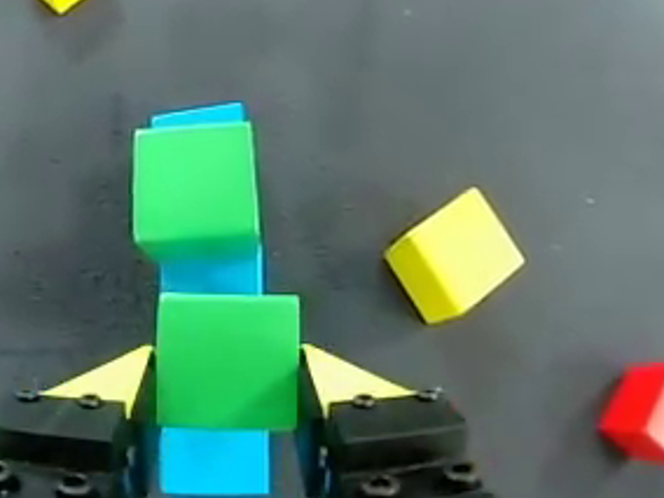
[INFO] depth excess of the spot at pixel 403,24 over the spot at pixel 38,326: 5.3 centimetres
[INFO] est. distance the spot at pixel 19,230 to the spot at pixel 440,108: 17.6 centimetres
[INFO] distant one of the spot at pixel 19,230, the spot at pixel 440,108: the spot at pixel 440,108
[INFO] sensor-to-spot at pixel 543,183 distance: 19.6 centimetres
